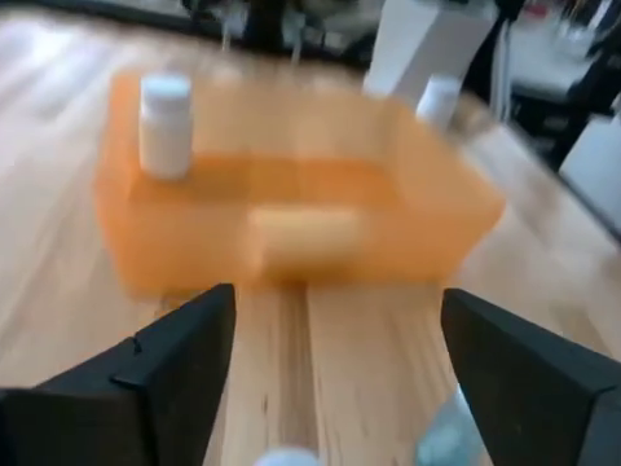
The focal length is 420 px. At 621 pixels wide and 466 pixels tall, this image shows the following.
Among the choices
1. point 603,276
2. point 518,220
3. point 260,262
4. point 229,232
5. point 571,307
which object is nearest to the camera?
point 229,232

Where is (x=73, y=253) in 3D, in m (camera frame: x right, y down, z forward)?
(-0.147, 0.012, 0.255)

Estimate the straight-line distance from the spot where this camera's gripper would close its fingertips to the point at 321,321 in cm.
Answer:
14.9

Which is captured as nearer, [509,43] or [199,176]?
[199,176]

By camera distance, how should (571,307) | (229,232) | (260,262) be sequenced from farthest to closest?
(571,307) → (260,262) → (229,232)

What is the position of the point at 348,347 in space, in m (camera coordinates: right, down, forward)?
(0.022, 0.067, 0.244)

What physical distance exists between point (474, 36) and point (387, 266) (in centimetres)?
35.2

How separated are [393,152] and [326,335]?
227mm

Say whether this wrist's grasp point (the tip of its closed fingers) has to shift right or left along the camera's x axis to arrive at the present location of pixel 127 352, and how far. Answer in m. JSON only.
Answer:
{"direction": "left", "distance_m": 0.039}

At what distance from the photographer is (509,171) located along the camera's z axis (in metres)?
0.496

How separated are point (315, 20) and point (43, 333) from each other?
2.090 feet

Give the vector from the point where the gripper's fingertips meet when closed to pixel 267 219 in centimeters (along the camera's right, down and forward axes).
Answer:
(-3.3, -2.7, 11.5)

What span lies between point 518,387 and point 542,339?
0.034 feet

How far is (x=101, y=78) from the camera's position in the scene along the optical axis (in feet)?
1.528

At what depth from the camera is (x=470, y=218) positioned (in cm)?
26.7

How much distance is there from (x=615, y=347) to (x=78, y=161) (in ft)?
1.388

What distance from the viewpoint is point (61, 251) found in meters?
0.254

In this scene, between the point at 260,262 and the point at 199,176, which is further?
the point at 199,176

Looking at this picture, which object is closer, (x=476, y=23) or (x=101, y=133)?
(x=101, y=133)

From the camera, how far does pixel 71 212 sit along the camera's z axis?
0.930 ft

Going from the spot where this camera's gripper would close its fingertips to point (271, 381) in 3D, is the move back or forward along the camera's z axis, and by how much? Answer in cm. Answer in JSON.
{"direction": "forward", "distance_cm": 10.7}

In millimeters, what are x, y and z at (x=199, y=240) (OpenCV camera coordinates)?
(-59, 4, 221)

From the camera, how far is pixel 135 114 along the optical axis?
327mm

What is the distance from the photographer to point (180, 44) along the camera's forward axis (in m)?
0.616

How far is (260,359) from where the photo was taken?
0.225m

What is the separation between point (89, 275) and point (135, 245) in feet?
0.184

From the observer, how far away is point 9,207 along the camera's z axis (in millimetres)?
274
